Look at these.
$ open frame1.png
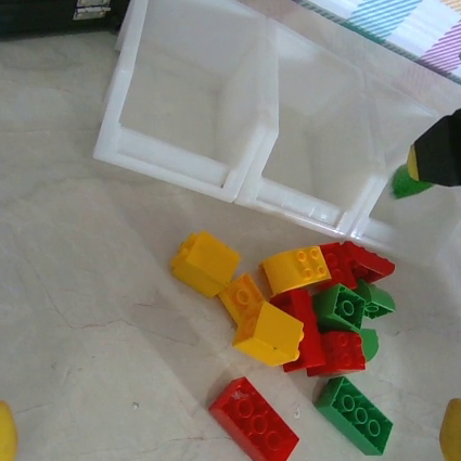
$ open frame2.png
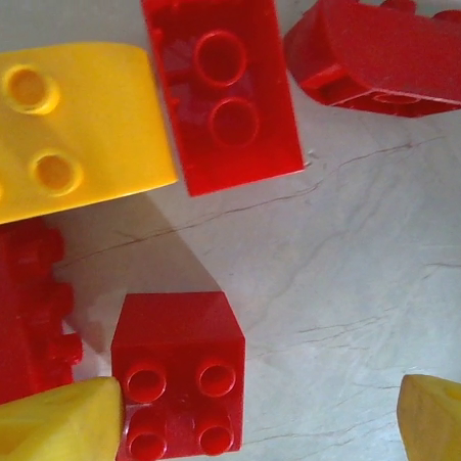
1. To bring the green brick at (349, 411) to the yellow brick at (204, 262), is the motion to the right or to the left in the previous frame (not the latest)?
left
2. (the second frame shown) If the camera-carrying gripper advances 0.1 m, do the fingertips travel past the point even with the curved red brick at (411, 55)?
Yes
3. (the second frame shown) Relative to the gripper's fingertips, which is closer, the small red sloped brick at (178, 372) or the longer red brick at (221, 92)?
small red sloped brick
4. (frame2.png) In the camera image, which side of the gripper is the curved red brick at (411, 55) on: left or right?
right
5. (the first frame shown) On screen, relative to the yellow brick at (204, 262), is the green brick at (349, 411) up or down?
down
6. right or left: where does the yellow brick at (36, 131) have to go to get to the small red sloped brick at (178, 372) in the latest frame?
right
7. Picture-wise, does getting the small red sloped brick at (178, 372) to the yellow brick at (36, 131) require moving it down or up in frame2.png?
up
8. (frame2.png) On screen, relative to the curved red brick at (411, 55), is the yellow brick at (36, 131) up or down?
down
